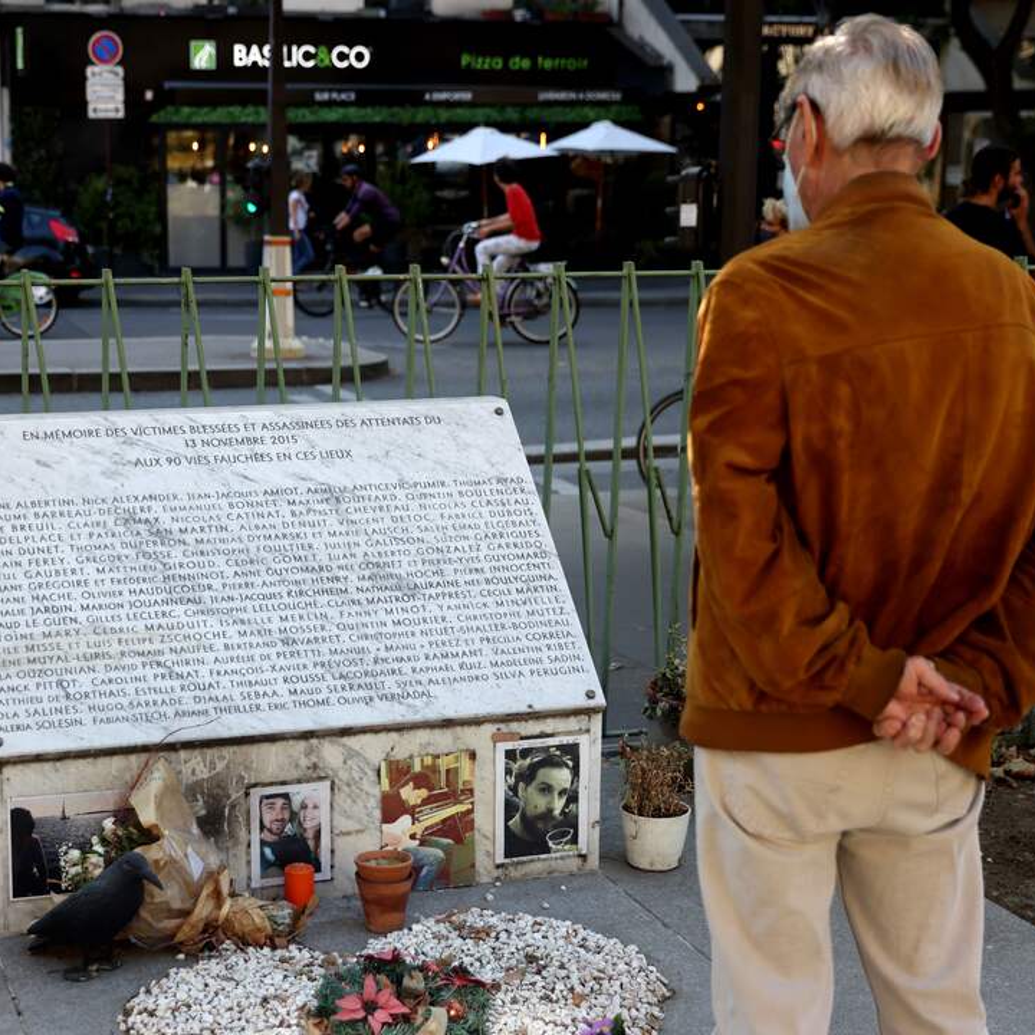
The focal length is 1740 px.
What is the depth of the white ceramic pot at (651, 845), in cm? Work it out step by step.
Edges: (622, 830), (689, 830)
Real span: about 18.3 cm
Span in pixels = 689 - 622 = 67 px
Distance = focal length * real span / span in pixels = 1740 * 18.3 / 67 = 475.3 cm
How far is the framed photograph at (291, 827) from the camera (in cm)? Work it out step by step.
Edges: (278, 784), (278, 884)
Real span: about 25.4 cm
Span in pixels = 884 - 784 = 100 px
Distance = focal length * real span / span in pixels = 1740 * 25.4 / 100 = 442.0 cm
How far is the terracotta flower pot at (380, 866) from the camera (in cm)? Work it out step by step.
Edges: (354, 865), (413, 865)
Real span: about 14.4 cm
Span in pixels = 413 - 354 = 59 px
Distance = focal length * real span / span in pixels = 1740 * 14.4 / 59 = 424.7 cm
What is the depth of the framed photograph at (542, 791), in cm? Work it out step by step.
Edges: (542, 739), (542, 857)
Real span: about 31.7 cm
Span in pixels = 857 - 739 = 118 px
Distance = focal length * real span / span in pixels = 1740 * 31.7 / 118 = 467.4 cm
